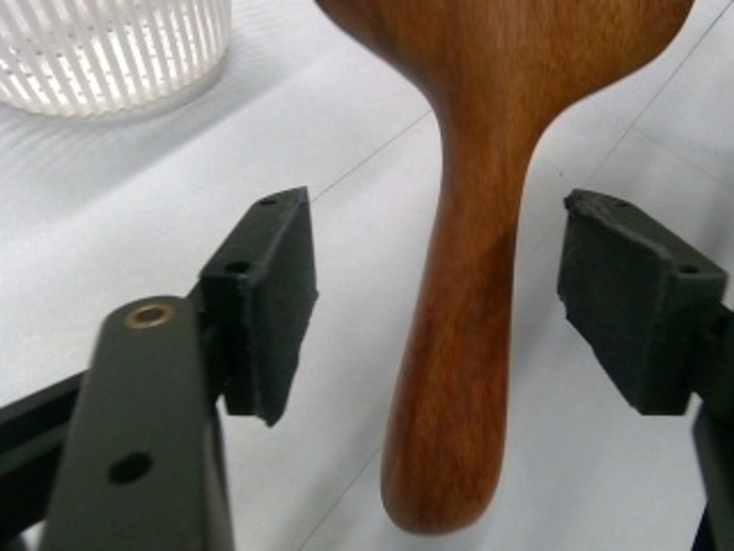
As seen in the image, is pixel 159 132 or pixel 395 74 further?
pixel 395 74

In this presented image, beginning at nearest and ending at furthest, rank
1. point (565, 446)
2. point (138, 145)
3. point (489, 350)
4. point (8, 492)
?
point (8, 492), point (489, 350), point (565, 446), point (138, 145)

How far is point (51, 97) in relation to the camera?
0.222 m

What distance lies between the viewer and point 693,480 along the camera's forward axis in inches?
7.15

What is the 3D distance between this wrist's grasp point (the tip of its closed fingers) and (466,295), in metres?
0.018

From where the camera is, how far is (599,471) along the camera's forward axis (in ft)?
0.590

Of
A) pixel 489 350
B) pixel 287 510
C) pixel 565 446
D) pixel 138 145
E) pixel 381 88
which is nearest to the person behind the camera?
pixel 489 350

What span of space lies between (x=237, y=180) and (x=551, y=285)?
0.151 metres

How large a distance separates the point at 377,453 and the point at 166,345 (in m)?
0.118

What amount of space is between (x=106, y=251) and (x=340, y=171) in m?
0.106

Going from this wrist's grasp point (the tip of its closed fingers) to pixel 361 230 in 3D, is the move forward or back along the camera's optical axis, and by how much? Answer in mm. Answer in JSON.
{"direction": "forward", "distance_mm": 118}

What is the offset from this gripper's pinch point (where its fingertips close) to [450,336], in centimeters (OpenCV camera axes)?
(0.2, 1.6, -1.5)

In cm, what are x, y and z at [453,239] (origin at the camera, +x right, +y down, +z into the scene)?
(1.7, -0.7, 9.4)

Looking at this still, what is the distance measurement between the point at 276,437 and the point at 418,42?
13.6cm

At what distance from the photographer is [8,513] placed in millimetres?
66

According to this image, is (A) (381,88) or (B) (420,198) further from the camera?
(A) (381,88)

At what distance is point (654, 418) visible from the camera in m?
0.194

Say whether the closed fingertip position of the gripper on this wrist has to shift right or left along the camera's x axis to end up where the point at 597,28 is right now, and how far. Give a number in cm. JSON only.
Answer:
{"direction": "right", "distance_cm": 2.9}

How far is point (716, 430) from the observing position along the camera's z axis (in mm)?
72

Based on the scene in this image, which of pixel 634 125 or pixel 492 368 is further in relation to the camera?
pixel 634 125

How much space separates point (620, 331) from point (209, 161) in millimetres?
198

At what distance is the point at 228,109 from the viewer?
25.4cm

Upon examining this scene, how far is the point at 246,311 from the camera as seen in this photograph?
0.082 m

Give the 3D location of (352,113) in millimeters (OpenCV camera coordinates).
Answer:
(-7, -86, 265)

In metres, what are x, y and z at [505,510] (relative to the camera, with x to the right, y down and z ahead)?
(0.048, 0.082, 0.169)

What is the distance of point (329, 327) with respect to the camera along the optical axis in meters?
0.198

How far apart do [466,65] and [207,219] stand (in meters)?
0.156
